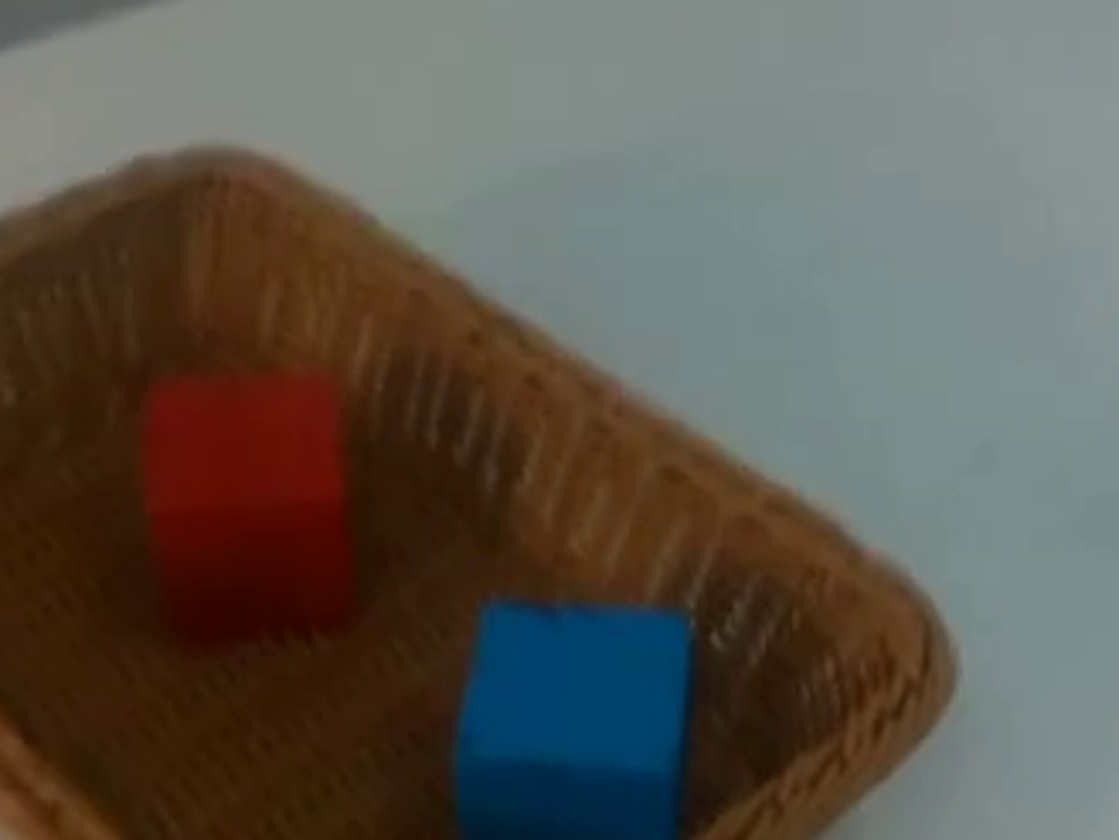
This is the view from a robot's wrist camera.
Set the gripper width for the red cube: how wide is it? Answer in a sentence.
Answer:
I'd say 49 mm.
